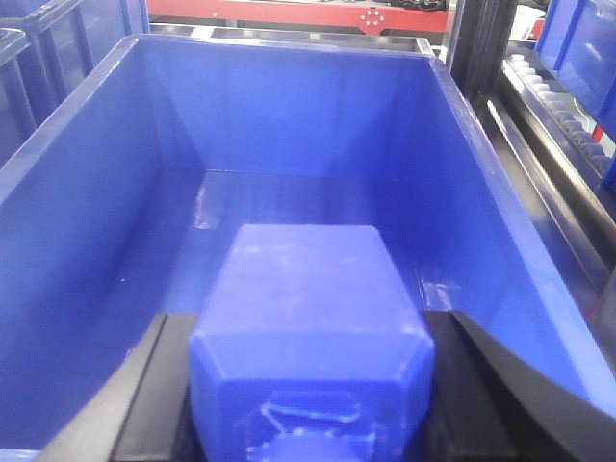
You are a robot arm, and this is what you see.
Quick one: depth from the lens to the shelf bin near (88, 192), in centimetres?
41.1

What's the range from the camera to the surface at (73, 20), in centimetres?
64.8

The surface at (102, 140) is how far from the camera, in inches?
17.2

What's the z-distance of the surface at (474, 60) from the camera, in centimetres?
84.6

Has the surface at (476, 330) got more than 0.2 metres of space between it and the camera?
no

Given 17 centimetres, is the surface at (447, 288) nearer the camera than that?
no

